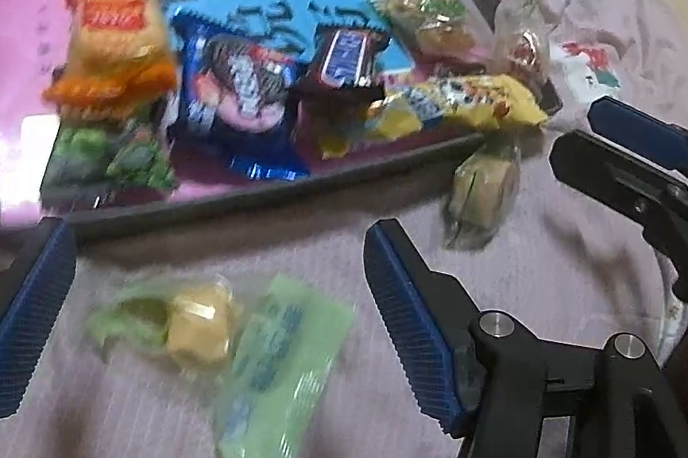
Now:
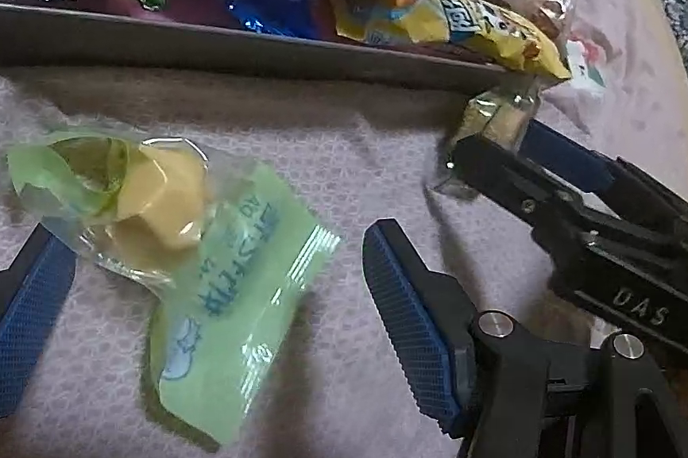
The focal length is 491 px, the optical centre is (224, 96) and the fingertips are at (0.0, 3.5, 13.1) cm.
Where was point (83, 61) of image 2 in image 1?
[133, 232]
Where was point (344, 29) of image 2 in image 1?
[328, 150]
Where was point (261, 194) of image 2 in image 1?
[282, 299]
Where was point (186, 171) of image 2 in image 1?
[213, 306]
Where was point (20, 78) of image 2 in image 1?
[92, 253]
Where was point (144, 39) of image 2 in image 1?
[170, 214]
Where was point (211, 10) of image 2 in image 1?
[218, 170]
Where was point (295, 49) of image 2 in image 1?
[286, 190]
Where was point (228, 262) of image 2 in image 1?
[262, 355]
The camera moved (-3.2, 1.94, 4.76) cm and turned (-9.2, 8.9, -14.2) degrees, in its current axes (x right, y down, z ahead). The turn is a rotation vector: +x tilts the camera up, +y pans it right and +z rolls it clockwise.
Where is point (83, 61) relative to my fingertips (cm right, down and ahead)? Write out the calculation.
In image 1: (133, 232)
Lens distortion: too large to triangulate
Depth: about 12.7 cm
Right of the camera: about -3.8 cm
Down from the camera: about -0.9 cm
Offset = (right, down, depth) - fingertips = (-3.8, -0.9, 12.7) - (0.0, 3.5, 13.1) = (-3.8, -4.4, -0.4) cm
Would closing now pinch that exact spot? no
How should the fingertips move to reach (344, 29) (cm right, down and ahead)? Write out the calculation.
In image 1: (328, 150)
Lens distortion: small
Without the rotation = (328, 150) rotated by (9.2, -8.9, 14.2) degrees = (244, 85)
Parallax in x = 244 - 344 = -100 px
Pixels from centre = 244 - 224 = 20 px
Depth = (focal length * move right - pixels from centre * move ahead) / parallax = (491 * (-3.2) - 20 * 4.76) / (-100) = (-1571.2 - 95.2) / (-100) = -1666.4 / (-100) = 16.7 cm
Right of the camera = (x - centre x) * depth / focal length = (344 - 224) * 16.7 / 491 = 4.1 cm
Down from the camera = (y - centre y) * depth / focal length = (29 - 96) * 16.7 / 491 = -2.3 cm
Offset = (right, down, depth) - fingertips = (4.1, -2.3, 16.7) - (0.0, 3.5, 13.1) = (4.1, -5.8, 3.6) cm
Would closing now pinch that exact spot? no
